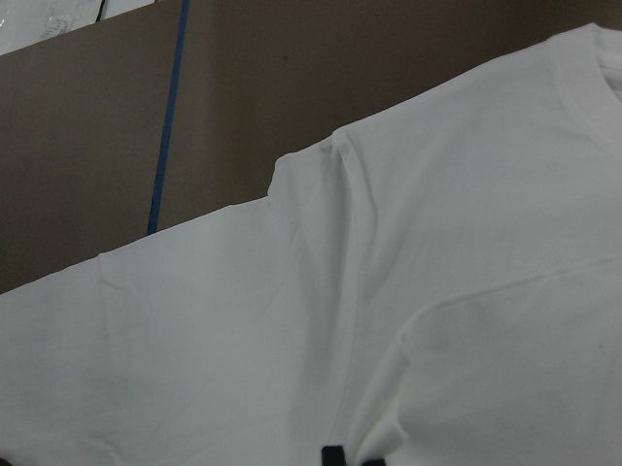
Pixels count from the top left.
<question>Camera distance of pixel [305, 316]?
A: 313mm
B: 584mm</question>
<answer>A: 313mm</answer>
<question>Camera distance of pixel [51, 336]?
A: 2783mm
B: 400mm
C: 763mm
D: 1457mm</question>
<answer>B: 400mm</answer>
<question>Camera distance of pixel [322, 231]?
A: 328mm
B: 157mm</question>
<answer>A: 328mm</answer>
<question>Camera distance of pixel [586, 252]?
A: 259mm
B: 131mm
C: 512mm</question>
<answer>A: 259mm</answer>
